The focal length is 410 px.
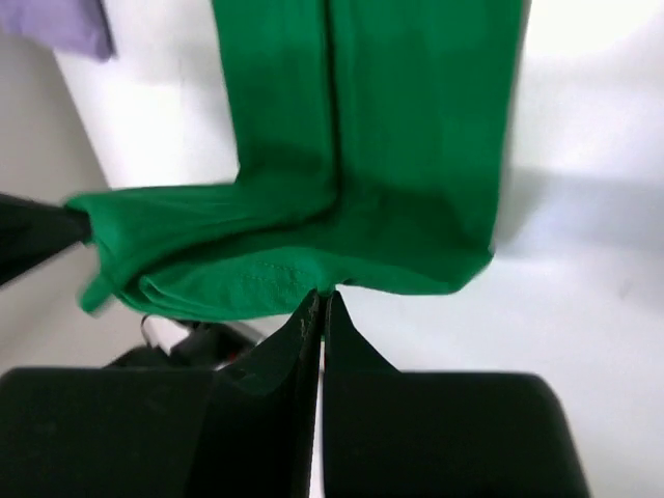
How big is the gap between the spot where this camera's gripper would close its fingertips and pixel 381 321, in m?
0.193

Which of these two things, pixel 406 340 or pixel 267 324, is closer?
pixel 406 340

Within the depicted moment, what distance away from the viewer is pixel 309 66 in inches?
9.85

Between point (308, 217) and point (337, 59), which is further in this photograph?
point (308, 217)

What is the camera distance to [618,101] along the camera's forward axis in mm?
164

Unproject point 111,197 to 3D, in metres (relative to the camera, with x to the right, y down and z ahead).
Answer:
(-0.142, -0.030, 0.249)

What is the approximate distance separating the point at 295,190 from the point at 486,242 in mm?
133

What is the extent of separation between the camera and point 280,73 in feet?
0.884

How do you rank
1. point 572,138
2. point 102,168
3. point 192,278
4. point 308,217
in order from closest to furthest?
point 572,138, point 192,278, point 308,217, point 102,168

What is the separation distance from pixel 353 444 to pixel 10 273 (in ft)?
0.940

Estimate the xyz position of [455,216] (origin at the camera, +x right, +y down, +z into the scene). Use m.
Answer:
(0.066, -0.017, 0.234)

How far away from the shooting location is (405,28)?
0.670ft

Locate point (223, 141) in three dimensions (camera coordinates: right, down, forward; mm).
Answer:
(-105, -93, 363)

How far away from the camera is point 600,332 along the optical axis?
0.215 metres

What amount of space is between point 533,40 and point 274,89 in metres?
0.168

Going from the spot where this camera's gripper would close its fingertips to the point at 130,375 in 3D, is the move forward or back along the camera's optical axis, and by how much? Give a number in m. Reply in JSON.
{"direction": "back", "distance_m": 0.115}

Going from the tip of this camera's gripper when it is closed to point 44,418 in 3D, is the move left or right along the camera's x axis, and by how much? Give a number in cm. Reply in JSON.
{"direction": "left", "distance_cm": 1.7}

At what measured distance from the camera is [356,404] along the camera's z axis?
32 mm

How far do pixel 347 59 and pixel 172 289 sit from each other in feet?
0.526

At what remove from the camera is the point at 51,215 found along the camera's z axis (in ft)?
0.806

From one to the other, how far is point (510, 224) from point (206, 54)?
26.5cm

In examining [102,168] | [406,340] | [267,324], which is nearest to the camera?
[406,340]

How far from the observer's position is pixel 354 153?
262 mm

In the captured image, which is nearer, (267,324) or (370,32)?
(370,32)

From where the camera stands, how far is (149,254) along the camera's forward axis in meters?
0.213

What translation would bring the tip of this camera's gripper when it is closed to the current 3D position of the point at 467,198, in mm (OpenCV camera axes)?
(76, -45, 76)

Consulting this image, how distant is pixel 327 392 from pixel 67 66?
649 millimetres
